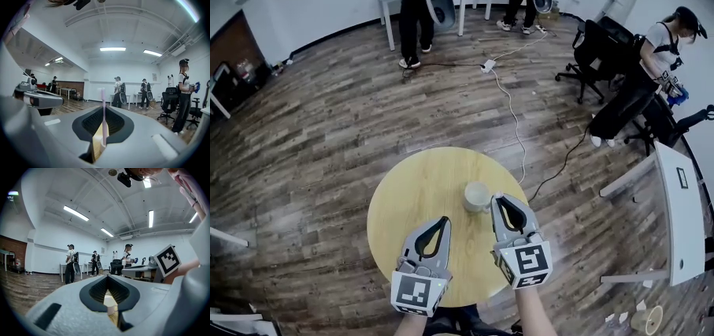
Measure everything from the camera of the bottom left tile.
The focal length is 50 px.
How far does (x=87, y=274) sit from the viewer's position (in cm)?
281.4

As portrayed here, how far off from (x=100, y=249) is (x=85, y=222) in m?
2.58

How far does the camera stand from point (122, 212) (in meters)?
2.00

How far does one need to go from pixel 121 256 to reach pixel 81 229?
12.465 feet

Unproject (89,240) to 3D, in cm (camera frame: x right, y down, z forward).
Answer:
(-125.5, -87.0, 370.0)

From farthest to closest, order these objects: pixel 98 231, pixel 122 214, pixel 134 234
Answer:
pixel 98 231 → pixel 134 234 → pixel 122 214

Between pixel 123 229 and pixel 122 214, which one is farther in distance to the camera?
pixel 123 229

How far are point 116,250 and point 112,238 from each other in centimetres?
132.8

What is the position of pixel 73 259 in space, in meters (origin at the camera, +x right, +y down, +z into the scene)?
(-1.173, 0.275, 1.611)

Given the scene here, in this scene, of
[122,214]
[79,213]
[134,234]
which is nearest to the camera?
[79,213]

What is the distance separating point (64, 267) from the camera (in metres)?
2.29

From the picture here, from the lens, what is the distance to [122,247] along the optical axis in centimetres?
420.8

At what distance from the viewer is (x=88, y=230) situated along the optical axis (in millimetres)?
3391

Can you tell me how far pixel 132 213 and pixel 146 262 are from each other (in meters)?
3.33

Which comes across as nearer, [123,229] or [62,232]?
[62,232]

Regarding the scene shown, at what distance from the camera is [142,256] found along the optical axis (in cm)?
317.1

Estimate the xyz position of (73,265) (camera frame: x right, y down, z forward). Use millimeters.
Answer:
(-1122, 492, 1518)

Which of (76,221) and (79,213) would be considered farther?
(76,221)

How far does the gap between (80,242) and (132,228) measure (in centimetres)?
390.1

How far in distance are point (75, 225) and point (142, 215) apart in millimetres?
4143

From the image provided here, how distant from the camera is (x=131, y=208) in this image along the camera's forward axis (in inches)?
71.82

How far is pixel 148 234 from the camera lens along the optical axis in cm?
259.0

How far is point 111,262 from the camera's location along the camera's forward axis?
6.339ft
